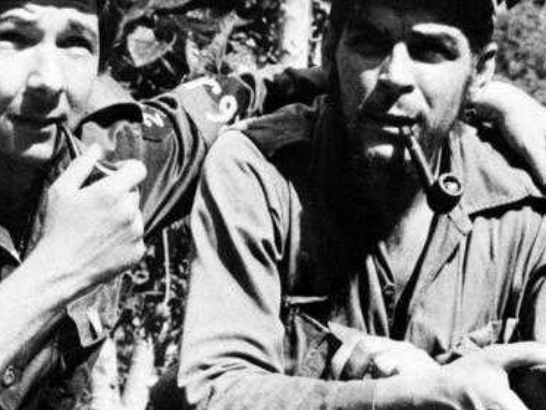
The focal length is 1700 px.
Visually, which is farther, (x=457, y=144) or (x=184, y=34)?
(x=184, y=34)

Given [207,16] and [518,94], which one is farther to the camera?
[207,16]

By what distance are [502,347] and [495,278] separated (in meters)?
0.53

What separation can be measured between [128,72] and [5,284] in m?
2.50

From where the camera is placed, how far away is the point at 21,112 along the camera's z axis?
3423 millimetres

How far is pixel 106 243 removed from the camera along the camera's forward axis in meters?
3.24

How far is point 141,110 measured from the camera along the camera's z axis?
383cm

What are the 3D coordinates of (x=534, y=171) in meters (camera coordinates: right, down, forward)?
(0.57, -0.07, 3.68)

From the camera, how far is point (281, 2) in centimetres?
538

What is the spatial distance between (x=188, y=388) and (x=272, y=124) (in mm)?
674

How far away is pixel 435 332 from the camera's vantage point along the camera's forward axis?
11.5 feet

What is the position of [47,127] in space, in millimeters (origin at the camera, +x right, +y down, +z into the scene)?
(-461, -159, 3460)

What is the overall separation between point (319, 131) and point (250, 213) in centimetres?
28

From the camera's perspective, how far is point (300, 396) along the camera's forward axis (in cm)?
312

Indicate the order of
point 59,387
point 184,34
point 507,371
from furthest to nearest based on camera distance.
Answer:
point 184,34, point 59,387, point 507,371

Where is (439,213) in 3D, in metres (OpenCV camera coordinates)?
(0.35, 0.02, 3.56)

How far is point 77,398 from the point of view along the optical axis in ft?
11.9

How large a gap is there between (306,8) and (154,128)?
62.8 inches

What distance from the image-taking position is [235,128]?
365 cm

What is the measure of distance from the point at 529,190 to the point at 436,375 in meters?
0.72

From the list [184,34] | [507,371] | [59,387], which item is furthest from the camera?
[184,34]

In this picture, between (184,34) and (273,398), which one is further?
(184,34)

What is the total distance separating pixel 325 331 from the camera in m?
3.46
